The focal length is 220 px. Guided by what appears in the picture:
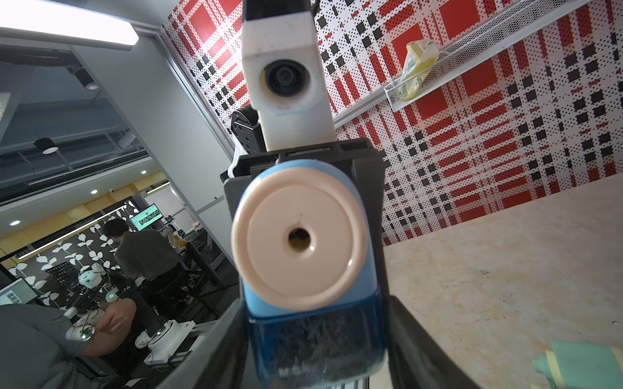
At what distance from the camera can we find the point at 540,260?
447 mm

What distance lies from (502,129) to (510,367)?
0.515 m

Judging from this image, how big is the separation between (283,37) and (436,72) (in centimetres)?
56.0

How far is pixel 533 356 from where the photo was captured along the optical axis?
0.339m

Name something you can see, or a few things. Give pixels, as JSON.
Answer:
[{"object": "dark blue see-through tray", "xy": [313, 339]}]

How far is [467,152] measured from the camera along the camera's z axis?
62.4 centimetres

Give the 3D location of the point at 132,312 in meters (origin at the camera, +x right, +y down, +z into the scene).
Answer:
(-0.612, 0.384, 0.735)

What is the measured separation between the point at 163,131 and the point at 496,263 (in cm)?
111.7

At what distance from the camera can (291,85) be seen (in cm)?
10.5

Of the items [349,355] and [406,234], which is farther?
[406,234]

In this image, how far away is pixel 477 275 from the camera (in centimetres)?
49.2

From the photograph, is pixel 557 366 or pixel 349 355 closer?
pixel 349 355

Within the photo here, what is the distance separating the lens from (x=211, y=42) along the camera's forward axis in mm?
674

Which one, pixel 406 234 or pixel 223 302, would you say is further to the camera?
pixel 223 302

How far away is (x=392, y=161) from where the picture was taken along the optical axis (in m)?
0.689

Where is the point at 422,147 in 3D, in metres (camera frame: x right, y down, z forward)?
(0.324, -0.120, 0.650)

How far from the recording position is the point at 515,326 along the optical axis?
14.98 inches

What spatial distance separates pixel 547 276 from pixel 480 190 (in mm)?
287
